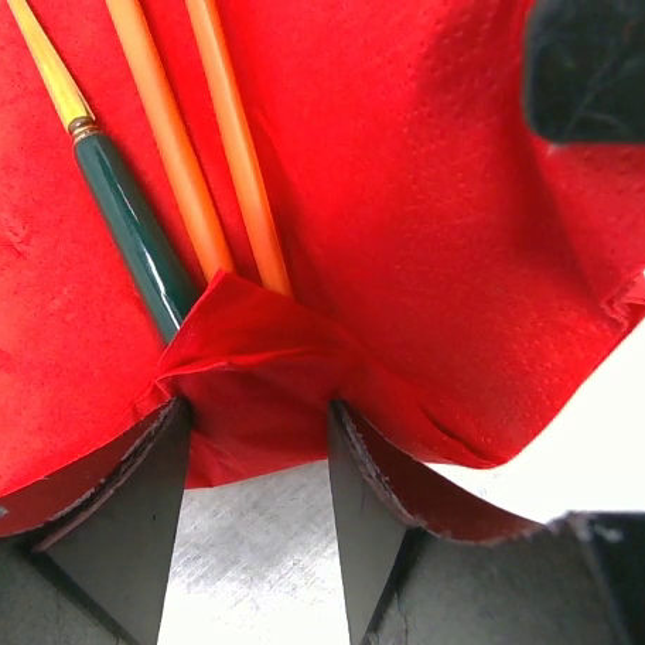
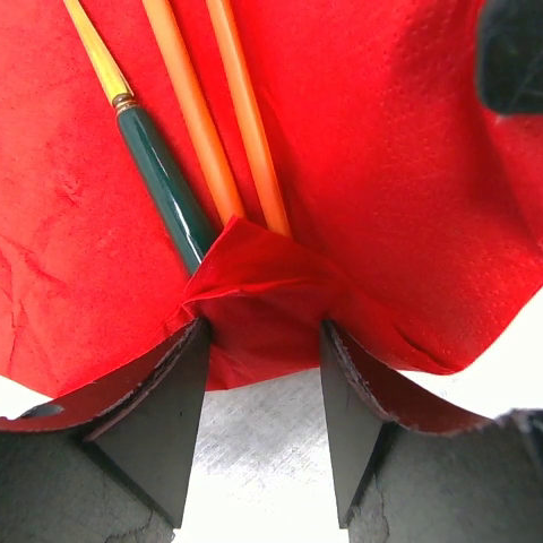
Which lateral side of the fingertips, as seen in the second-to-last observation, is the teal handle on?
Left.
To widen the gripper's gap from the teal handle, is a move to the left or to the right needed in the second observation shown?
Right.
